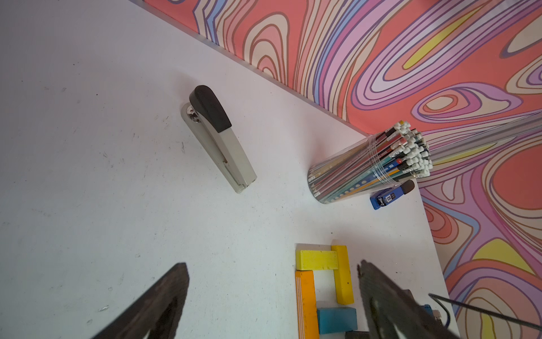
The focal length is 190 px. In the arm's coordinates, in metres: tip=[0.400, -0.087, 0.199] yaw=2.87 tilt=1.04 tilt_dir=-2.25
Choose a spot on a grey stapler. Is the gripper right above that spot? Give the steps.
Grey stapler: pixel (204, 115)
Spot straight below the gripper: (188, 268)
Gap right in the picture ≈ -0.022 m (as if seen from straight overhead; perspective puts the point's pixel right of the landing spot)
Gap up in the picture ≈ 0.172 m
Picture right, in the arm's axes = (cos(yaw), sin(yaw)) = (cos(2.87), sin(2.87)) = (-0.963, 0.268)
Picture up, in the arm's axes = (-sin(yaw), cos(yaw)) = (-0.268, -0.963)
Move = gap right · picture right + gap up · picture up = -0.022 · (-0.963, 0.268) + 0.172 · (-0.268, -0.963) = (-0.025, -0.172) m
Goal = tip + move = (0.400, -0.087) + (-0.025, -0.172) = (0.375, -0.259) m
Length of the move = √((-0.025)² + (-0.172)²) = 0.174 m
Lined up (within 0.02 m)? 0.174 ≥ 0.02, so no
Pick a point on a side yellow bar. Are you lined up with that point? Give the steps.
Side yellow bar: pixel (343, 279)
Spot straight below the gripper: (188, 268)
Gap right in the picture ≈ 0.263 m
Gap up in the picture ≈ -0.019 m
Picture right, in the arm's axes = (cos(yaw), sin(yaw)) = (cos(2.87), sin(2.87)) = (-0.963, 0.268)
Picture up, in the arm's axes = (-sin(yaw), cos(yaw)) = (-0.268, -0.963)
Move = gap right · picture right + gap up · picture up = 0.263 · (-0.963, 0.268) + (-0.019) · (-0.268, -0.963) = (-0.248, 0.089) m
Goal = tip + move = (0.400, -0.087) + (-0.248, 0.089) = (0.152, 0.002) m
Length of the move = √((-0.248)² + 0.089²) = 0.263 m
Lined up (within 0.02 m)? 0.263 ≥ 0.02, so no
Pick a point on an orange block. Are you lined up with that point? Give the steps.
Orange block: pixel (307, 319)
Spot straight below the gripper: (188, 268)
Gap right in the picture ≈ 0.176 m
Gap up in the picture ≈ -0.065 m
Picture right, in the arm's axes = (cos(yaw), sin(yaw)) = (cos(2.87), sin(2.87)) = (-0.963, 0.268)
Picture up, in the arm's axes = (-sin(yaw), cos(yaw)) = (-0.268, -0.963)
Move = gap right · picture right + gap up · picture up = 0.176 · (-0.963, 0.268) + (-0.065) · (-0.268, -0.963) = (-0.152, 0.110) m
Goal = tip + move = (0.400, -0.087) + (-0.152, 0.110) = (0.248, 0.023) m
Length of the move = √((-0.152)² + 0.110²) = 0.188 m
Lined up (within 0.02 m)? 0.188 ≥ 0.02, so no
